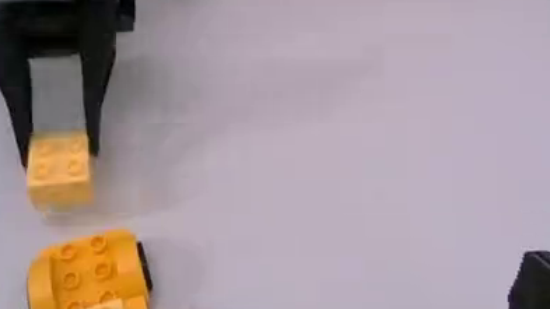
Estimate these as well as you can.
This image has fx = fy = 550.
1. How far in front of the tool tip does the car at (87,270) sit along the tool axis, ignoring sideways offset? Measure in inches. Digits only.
5.6
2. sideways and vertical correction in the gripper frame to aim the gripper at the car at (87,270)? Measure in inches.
left by 3.4; down by 5.4
